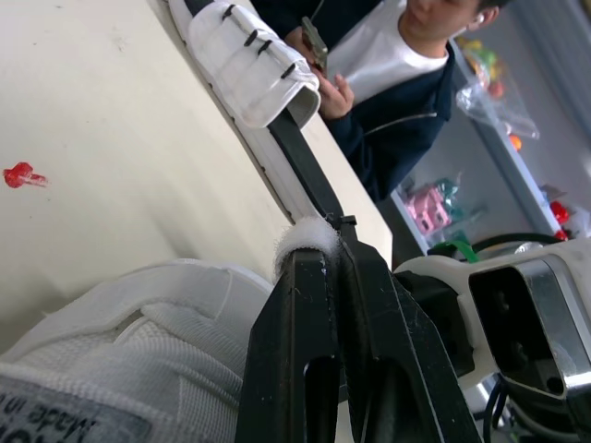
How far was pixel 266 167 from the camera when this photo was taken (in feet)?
1.06

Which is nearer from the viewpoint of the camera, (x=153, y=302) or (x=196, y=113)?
(x=153, y=302)

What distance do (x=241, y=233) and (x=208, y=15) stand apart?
193 mm

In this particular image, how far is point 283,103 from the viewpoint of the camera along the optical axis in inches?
12.18

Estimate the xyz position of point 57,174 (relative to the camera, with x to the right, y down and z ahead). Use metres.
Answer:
(-0.100, -0.020, 0.150)

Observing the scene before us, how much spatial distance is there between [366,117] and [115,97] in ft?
2.54

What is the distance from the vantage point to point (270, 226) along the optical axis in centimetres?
29.2

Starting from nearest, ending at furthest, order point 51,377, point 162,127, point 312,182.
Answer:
1. point 51,377
2. point 162,127
3. point 312,182

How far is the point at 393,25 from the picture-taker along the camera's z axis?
0.84 meters

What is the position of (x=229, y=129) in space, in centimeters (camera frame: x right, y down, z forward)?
(-5.8, -7.9, 31.2)

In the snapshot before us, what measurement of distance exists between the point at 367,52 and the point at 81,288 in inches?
34.67

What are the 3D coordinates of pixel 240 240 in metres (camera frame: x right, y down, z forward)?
(-0.038, 0.012, 0.246)

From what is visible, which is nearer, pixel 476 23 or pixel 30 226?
pixel 30 226

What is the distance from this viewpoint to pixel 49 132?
15.6 cm

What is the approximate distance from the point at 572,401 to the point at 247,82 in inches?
11.55

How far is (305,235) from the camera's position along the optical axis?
87 millimetres

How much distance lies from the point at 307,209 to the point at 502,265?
20.7cm

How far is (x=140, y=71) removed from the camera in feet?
0.79

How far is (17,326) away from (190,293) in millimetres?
58

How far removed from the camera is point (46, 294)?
0.12 m

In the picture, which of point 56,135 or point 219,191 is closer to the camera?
point 56,135

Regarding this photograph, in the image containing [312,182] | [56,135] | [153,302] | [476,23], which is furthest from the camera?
[476,23]

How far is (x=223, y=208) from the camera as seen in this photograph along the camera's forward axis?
0.806 feet
